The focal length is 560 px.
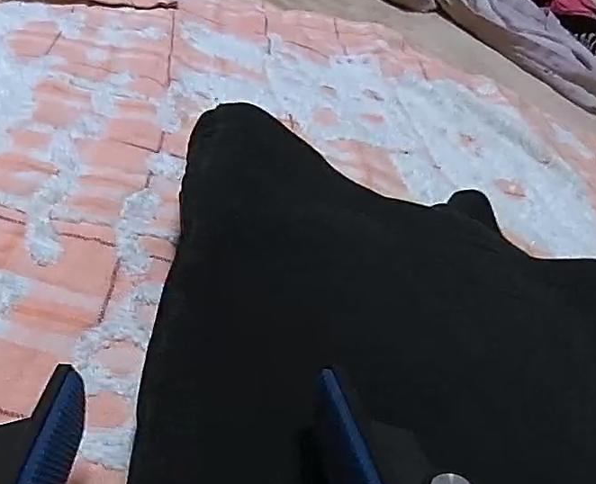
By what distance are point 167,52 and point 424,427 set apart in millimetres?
290

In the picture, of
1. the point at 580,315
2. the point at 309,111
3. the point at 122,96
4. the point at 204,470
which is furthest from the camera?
the point at 309,111

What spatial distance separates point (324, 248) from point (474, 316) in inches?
2.64

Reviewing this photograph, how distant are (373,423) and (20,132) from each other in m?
0.213

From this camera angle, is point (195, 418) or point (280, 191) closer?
point (195, 418)

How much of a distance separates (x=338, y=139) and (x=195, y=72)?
3.94 inches

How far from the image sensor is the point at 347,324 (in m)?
0.171

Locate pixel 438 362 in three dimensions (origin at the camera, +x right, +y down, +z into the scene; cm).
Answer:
(4.8, 4.0, 18.0)

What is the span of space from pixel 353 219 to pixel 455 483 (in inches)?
5.48

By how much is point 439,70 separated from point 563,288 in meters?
0.317

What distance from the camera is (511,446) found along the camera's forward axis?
16.7 cm

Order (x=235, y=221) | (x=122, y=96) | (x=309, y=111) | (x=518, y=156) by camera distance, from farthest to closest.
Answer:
(x=518, y=156)
(x=309, y=111)
(x=122, y=96)
(x=235, y=221)

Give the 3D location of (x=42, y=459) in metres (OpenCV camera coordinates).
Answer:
(-0.042, 0.037, 0.081)

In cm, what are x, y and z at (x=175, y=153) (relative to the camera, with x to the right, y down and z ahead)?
(-5.9, -4.3, 26.3)

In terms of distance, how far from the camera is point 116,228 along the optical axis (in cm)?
20.8

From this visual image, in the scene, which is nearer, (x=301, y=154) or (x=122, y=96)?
(x=301, y=154)

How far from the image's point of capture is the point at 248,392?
14.6 centimetres

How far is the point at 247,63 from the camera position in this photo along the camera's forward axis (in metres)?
0.383

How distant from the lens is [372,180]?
31.1 centimetres

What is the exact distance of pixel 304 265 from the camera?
0.588ft

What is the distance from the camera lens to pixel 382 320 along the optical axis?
0.179m

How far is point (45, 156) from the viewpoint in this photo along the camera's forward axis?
22.6 cm
